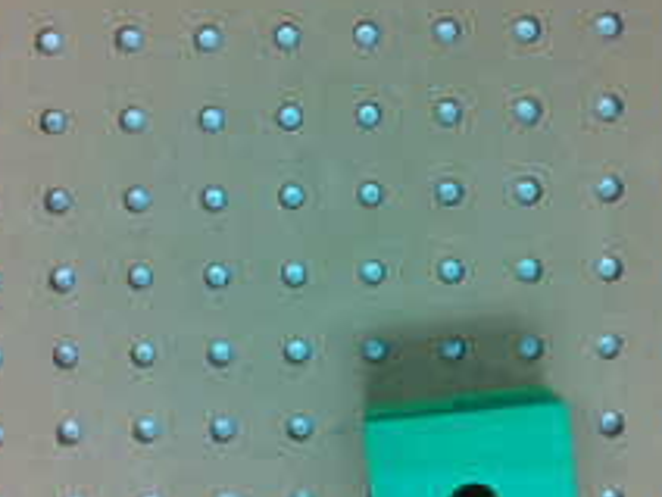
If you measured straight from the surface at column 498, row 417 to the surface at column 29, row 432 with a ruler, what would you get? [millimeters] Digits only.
149
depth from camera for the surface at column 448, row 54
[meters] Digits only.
0.298
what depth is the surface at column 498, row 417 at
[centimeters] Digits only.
27.1
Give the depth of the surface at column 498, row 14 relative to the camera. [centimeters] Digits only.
29.7
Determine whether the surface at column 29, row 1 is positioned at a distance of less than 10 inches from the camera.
No.
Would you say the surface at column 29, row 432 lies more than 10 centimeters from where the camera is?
Yes.
